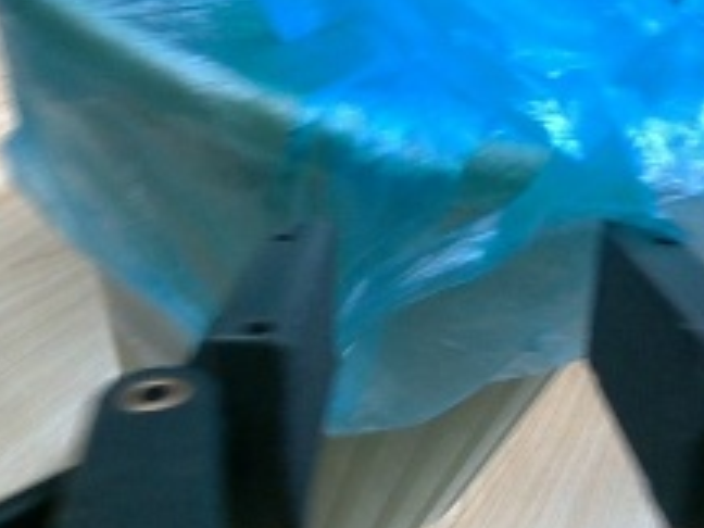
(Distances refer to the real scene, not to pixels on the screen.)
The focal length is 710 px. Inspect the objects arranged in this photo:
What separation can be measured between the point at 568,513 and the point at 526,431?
41mm

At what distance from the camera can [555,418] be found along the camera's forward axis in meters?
0.330

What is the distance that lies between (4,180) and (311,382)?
1.147 ft

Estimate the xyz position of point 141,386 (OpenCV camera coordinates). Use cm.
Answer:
(-2.1, 1.2, 7.3)

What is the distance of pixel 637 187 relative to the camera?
0.334 feet

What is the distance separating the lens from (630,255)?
0.090m

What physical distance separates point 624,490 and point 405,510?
0.380 ft

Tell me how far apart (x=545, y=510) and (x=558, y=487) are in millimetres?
14

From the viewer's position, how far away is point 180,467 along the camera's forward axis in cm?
6.2

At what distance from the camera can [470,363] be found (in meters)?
0.163

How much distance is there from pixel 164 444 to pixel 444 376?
4.26 inches

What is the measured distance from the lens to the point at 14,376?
0.300 m

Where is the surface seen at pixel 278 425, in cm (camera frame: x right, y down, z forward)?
(-0.8, 1.7, 7.7)

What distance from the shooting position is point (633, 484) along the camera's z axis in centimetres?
31.0

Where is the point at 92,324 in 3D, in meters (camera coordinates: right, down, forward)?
(-0.115, 0.027, 0.326)

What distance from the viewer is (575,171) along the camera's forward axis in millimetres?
101

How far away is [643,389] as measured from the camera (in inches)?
3.40
